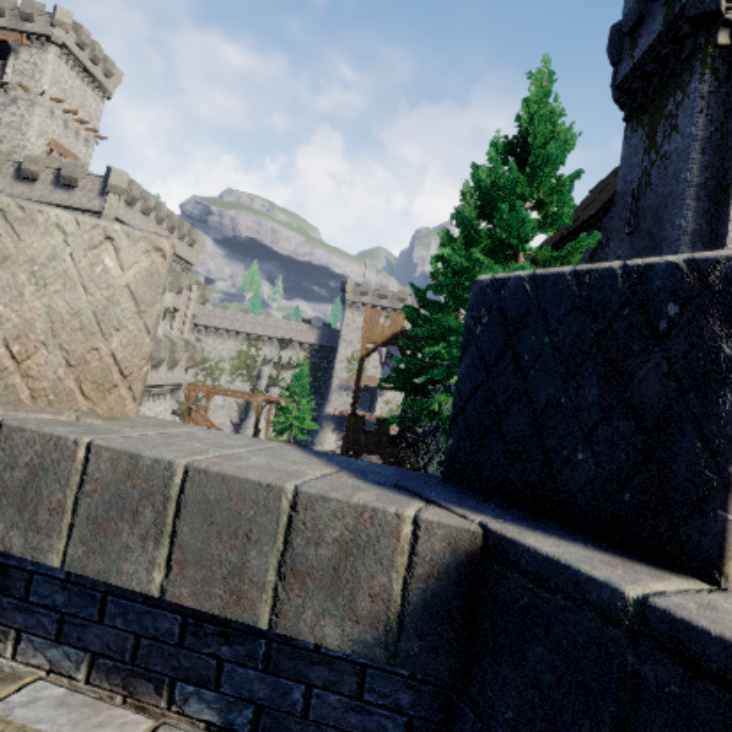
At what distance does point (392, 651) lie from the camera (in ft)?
6.50

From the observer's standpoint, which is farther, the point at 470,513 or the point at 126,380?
the point at 126,380

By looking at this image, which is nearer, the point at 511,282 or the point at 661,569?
the point at 661,569

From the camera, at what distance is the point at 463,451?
2.61 m

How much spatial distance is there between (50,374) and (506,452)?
2245 millimetres

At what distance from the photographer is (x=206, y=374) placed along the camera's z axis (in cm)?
7935

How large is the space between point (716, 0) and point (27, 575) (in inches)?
875

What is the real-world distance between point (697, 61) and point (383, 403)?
60921 mm

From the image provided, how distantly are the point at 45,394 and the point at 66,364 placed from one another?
17 centimetres

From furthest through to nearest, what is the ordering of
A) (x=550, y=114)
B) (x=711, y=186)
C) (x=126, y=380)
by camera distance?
(x=711, y=186)
(x=550, y=114)
(x=126, y=380)

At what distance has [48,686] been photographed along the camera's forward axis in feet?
8.29

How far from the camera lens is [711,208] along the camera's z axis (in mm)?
16882

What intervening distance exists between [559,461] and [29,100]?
6167 centimetres

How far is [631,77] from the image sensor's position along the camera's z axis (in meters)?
21.3

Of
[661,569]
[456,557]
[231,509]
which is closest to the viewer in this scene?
[661,569]

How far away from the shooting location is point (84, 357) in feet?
9.83

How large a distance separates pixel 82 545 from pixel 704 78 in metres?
21.4

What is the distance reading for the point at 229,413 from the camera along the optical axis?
79.2m

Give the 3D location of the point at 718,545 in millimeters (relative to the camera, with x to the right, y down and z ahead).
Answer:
(1000, 498, 1599)

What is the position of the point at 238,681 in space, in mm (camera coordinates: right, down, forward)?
(-488, 1218, 2377)

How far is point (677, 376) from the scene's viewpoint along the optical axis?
1753 mm

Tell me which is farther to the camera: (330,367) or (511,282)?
(330,367)

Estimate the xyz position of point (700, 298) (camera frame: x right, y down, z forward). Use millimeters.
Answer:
(1057, -216, 1713)
